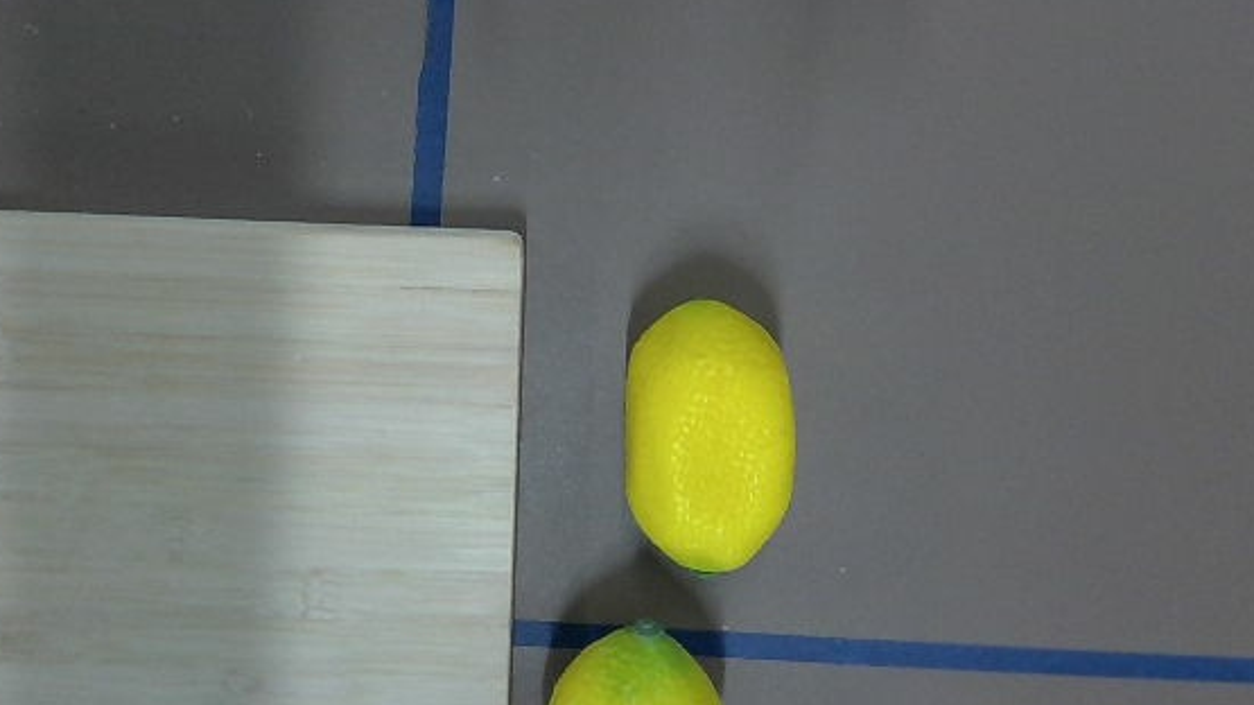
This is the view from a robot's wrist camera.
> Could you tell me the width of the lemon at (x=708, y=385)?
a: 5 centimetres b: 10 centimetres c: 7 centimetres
a
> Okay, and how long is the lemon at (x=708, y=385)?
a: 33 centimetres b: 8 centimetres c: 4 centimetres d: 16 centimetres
b
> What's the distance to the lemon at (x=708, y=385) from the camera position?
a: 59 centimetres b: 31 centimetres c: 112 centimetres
b
